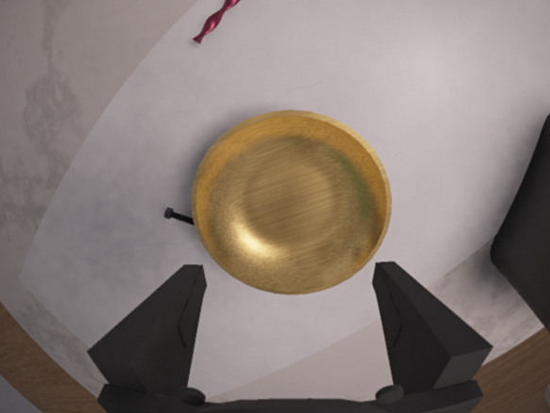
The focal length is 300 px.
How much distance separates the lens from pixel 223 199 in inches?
7.24

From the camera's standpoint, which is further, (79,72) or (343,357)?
(343,357)

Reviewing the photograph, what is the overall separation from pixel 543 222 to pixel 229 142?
0.21m

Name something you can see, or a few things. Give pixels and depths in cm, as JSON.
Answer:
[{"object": "bolt", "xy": [178, 216], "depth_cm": 19.5}, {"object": "bowl", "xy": [291, 202], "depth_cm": 18.7}]

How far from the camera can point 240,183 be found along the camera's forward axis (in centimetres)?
18.4

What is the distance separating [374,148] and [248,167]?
0.08 meters

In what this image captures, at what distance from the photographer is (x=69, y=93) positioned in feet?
0.56

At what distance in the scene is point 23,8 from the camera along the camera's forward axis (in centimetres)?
14.0

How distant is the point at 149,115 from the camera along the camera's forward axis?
174 mm

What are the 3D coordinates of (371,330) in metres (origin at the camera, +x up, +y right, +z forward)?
(-0.109, 0.085, 0.235)

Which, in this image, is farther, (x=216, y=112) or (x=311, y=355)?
(x=311, y=355)

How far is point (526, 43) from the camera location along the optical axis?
5.18 inches

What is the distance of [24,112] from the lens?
0.18 metres

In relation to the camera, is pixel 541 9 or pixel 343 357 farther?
pixel 343 357

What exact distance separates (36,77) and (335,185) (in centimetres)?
24.4

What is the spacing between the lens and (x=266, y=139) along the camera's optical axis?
0.549 ft

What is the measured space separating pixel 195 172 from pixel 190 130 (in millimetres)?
28

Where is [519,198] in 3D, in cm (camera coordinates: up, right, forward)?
(0.5, 18.6, 17.1)
